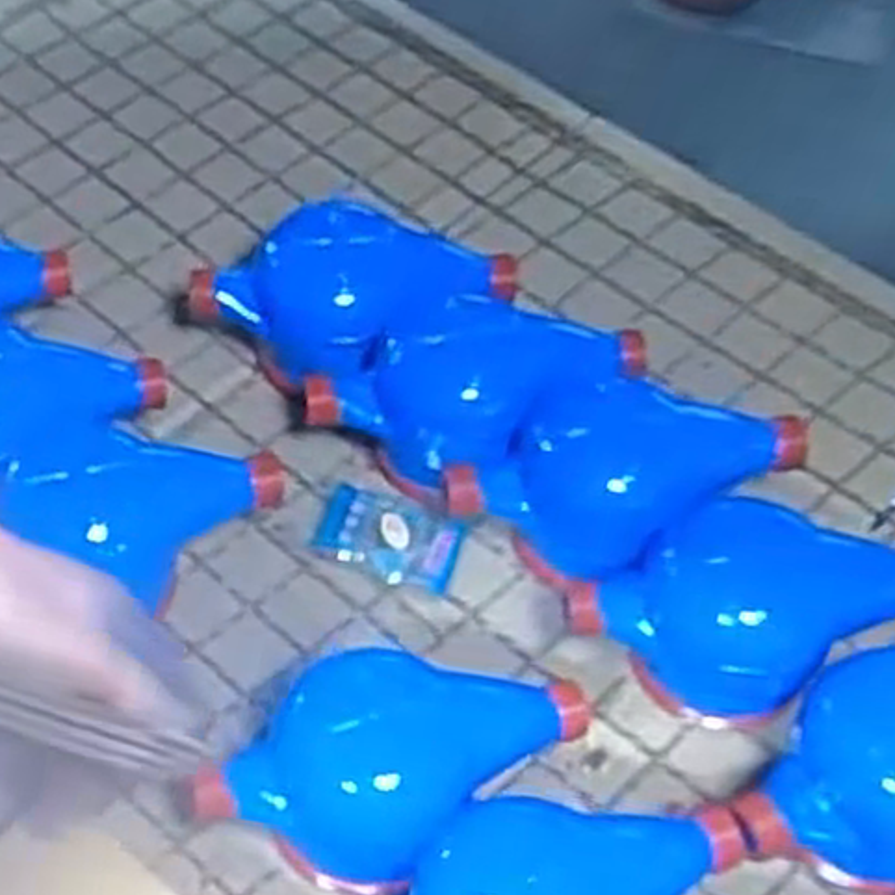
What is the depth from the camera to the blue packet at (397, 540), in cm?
68.9
